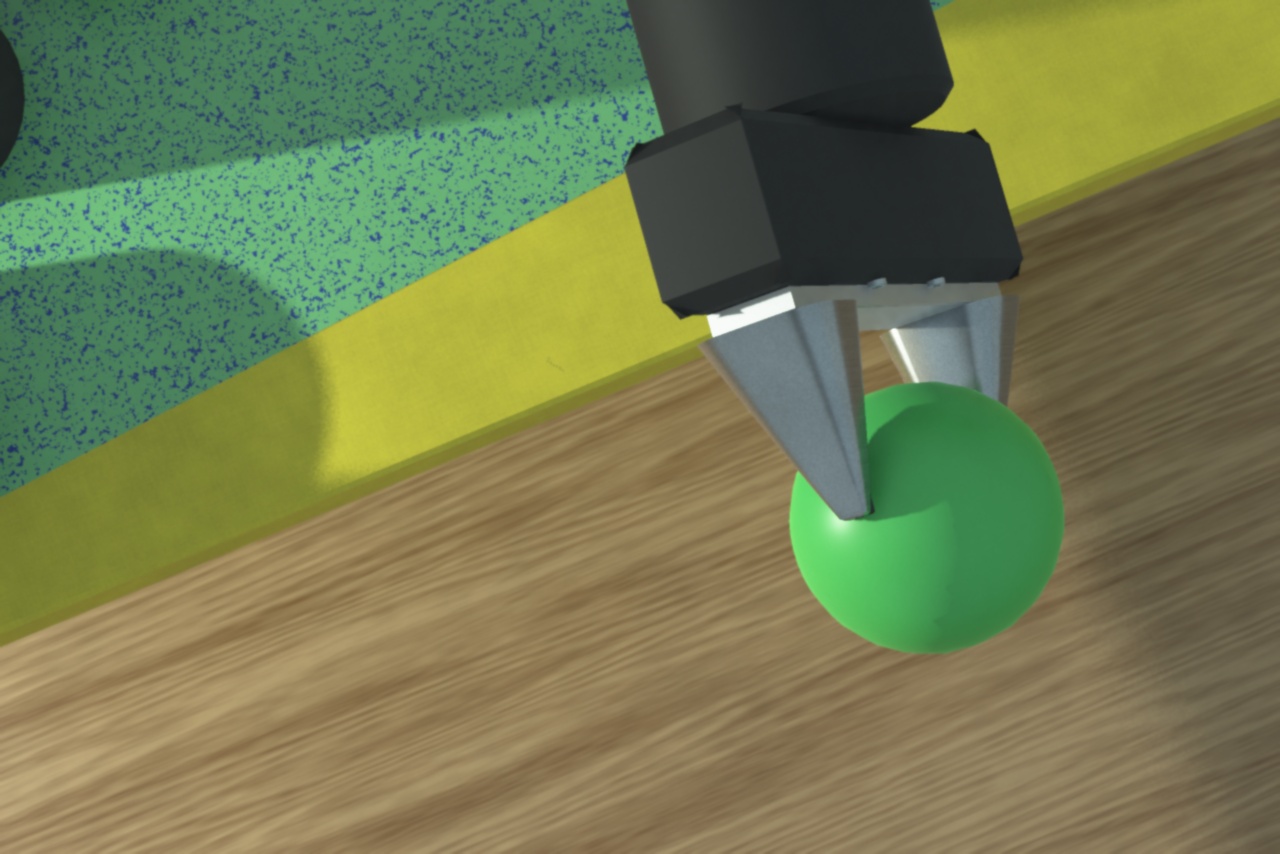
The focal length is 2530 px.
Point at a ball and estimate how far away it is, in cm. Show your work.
Position in the image: (936, 523)
Endpoints: (841, 622), (1020, 419)
Span in the image = sqrt((1020 - 841)^2 + (622 - 419)^2) = 271 px
Actual span: about 6.5 cm
Depth = focal length * actual span / span in the image = 2530 * 6.5 / 271 = 60.7 cm
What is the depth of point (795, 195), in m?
0.57
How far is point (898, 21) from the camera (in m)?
0.61
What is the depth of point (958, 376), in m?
0.65
